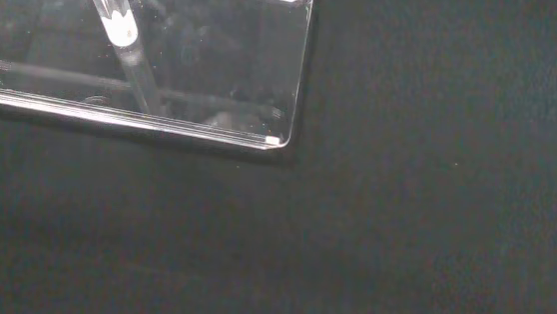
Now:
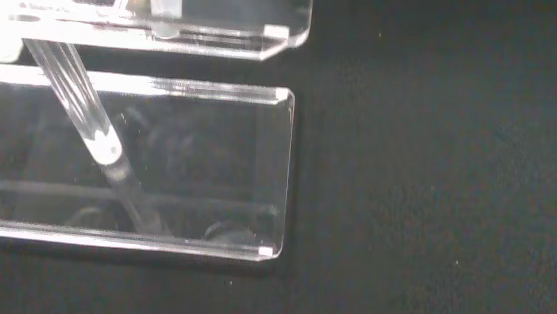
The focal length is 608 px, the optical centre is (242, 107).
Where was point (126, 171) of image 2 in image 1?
[139, 55]
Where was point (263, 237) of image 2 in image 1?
[271, 127]
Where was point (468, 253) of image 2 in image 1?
[467, 157]
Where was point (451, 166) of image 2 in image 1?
[461, 74]
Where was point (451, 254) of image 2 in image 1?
[451, 156]
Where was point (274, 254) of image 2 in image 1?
[280, 144]
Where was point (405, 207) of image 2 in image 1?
[411, 110]
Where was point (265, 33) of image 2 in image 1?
out of view
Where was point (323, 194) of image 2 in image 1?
[333, 92]
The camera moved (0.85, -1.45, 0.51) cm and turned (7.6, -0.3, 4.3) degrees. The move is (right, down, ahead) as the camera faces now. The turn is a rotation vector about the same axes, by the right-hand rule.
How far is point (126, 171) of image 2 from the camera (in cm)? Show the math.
Same point in image 1: (139, 55)
Lens distortion: small
With the camera's turn undone = (139, 55) rotated by (-7.6, 0.3, -4.3) degrees = (142, 143)
Parallax in y = 143 - 171 = -28 px
Pixels from centre = 143 - 107 = 36 px
Depth = (focal length · move down - pixels from centre · move ahead) / parallax = (608 · (-1.45) - 36 · 0.51) / (-28) = (-881.6 - 18.36) / (-28) = -899.96 / (-28) = 32.1 cm
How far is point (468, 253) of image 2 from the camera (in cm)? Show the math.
Same point in image 1: (467, 157)
Lens distortion: small
With the camera's turn undone = (467, 157) rotated by (-7.6, 0.3, -4.3) degrees = (481, 222)
Parallax in y = 222 - 253 = -31 px
Pixels from centre = 222 - 107 = 115 px
Depth = (focal length · move down - pixels from centre · move ahead) / parallax = (608 · (-1.45) - 115 · 0.51) / (-31) = (-881.6 - 58.65) / (-31) = -940.25 / (-31) = 30.3 cm
